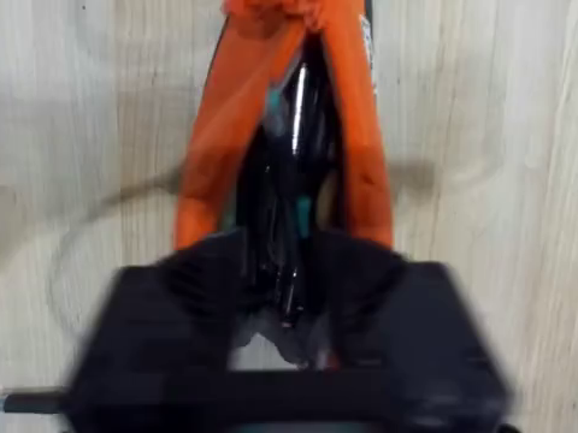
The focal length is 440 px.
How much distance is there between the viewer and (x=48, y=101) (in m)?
0.256

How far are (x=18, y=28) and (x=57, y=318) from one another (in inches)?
6.96

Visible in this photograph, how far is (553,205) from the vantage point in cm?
29.5

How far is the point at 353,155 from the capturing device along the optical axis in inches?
8.06

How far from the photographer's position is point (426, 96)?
0.903ft

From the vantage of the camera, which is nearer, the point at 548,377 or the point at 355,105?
the point at 355,105

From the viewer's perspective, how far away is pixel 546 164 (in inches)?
11.39

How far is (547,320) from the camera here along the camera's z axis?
12.16 inches

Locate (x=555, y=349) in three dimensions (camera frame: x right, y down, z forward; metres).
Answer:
(0.186, 0.093, 0.313)

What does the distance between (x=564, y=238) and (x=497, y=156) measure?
0.245 feet

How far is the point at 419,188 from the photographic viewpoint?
0.285m

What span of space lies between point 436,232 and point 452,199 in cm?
2.4

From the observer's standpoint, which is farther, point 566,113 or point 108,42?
point 566,113

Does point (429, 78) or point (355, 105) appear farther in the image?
point (429, 78)

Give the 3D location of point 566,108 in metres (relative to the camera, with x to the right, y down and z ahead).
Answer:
(0.177, -0.069, 0.284)

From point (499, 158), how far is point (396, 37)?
10.1 centimetres

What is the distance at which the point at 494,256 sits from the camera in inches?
11.71

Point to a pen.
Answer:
(293, 181)
